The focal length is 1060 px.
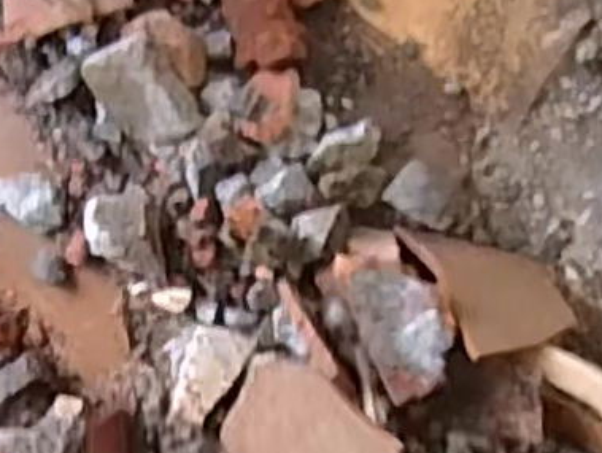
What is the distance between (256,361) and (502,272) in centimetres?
21.6

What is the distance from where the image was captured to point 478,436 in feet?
2.67

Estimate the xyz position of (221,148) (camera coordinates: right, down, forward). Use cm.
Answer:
(-6.2, -6.1, 83.9)

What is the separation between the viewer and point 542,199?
88.0cm

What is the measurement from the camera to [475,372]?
817 millimetres

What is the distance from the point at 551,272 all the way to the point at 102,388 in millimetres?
394

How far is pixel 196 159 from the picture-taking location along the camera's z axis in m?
0.84

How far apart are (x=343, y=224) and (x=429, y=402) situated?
0.15 meters

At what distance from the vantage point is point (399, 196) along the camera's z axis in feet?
2.80

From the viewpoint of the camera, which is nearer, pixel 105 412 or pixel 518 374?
pixel 518 374

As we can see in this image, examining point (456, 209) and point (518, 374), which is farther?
point (456, 209)

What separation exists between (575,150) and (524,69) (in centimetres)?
8.0

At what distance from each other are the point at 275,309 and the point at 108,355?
0.499ft

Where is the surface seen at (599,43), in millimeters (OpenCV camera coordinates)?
(245, -150, 861)

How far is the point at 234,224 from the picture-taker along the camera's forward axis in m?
0.84

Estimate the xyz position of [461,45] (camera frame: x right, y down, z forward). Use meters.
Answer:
(0.132, -0.149, 0.872)

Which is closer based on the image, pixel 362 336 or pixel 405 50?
pixel 362 336

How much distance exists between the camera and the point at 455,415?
820 millimetres

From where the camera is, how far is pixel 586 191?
2.878ft

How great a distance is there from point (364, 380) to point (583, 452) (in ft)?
0.68

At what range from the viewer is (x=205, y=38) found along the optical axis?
87.7cm
